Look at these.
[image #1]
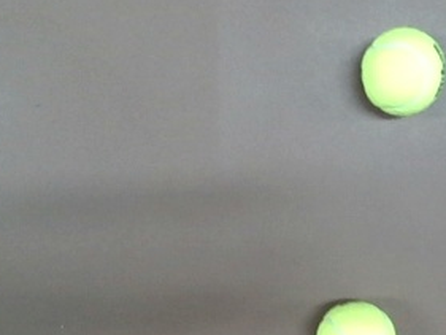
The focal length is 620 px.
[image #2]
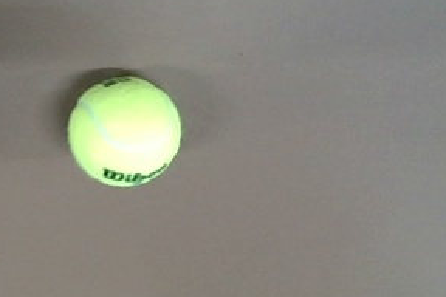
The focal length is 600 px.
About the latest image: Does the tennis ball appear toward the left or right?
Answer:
left
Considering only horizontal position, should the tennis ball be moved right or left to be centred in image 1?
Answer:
left
